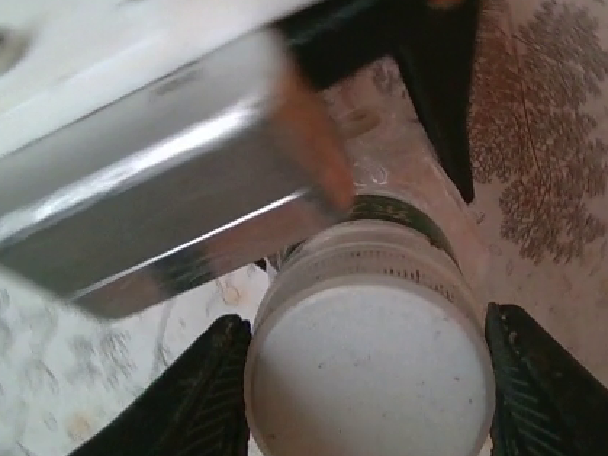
Measured at the fingertips, my distance to the white cap is 16mm.
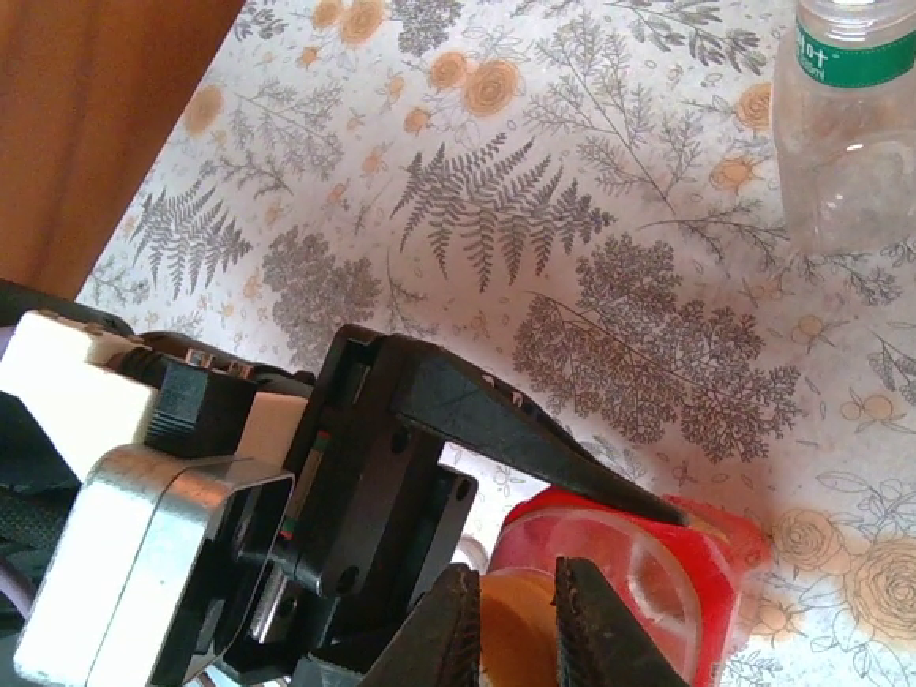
Measured at the fingertips, my distance to the gold cap at (517,640) is 7mm.
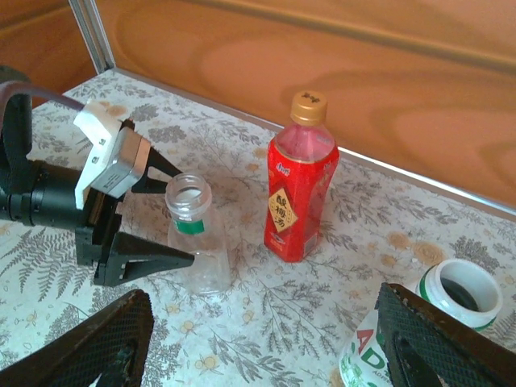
Measured at the fingertips, my distance to the open white bottle at (427,284) is 133mm.
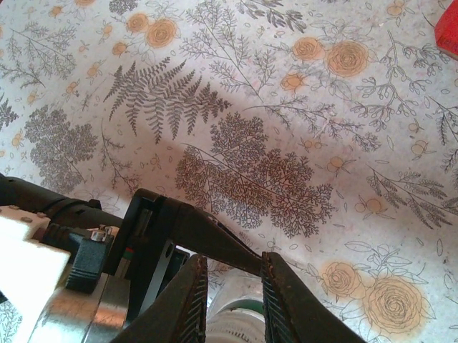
Measured at the fingertips, my distance to the red bottle at (447,32) is 264mm.
